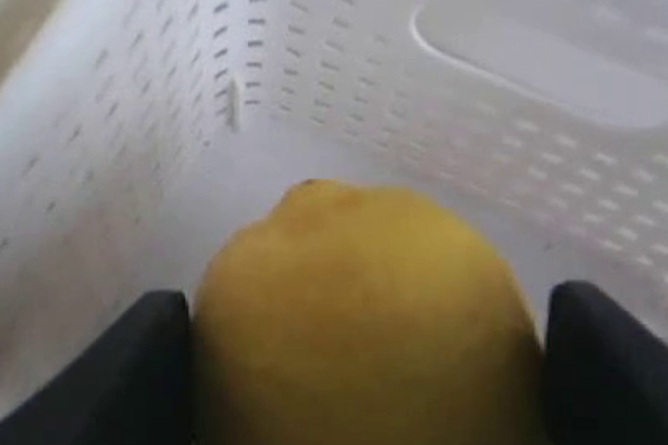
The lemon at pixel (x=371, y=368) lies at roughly 103 mm from the camera.
